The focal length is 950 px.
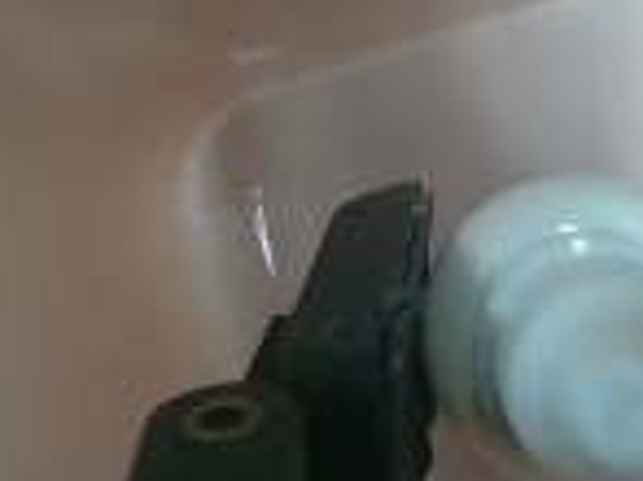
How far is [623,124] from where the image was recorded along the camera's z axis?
14.1cm

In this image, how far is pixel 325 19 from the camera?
0.129 meters

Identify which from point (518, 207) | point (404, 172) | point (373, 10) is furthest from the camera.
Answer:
point (404, 172)

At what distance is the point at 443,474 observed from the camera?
5.97 inches

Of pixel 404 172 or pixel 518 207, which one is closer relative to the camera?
pixel 518 207

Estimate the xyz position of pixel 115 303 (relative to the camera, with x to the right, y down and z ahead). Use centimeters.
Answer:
(-2.9, 0.9, 14.5)

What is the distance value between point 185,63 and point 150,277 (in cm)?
3.9

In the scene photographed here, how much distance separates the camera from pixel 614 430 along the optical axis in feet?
0.243

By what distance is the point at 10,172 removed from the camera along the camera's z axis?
119 mm

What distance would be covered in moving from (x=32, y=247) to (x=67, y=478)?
0.029 meters

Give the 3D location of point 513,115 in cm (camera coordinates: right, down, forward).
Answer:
(3.0, -2.0, 14.6)

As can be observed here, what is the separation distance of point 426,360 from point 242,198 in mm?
77

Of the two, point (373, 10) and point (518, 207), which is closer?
point (518, 207)

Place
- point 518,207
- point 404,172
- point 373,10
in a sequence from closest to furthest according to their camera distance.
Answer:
point 518,207 → point 373,10 → point 404,172

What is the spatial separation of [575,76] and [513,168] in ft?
0.056

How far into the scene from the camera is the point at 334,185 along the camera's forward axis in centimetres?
15.4

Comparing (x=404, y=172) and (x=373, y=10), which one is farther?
(x=404, y=172)

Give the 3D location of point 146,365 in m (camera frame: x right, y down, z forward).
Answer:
(-0.025, 0.018, 0.149)

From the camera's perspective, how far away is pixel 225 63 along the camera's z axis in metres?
0.136

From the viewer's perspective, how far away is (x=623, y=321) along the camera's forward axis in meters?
0.076

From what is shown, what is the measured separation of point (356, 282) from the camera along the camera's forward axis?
8.5cm

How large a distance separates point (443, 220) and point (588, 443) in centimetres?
7.7

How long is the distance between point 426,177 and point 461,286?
6.5 cm
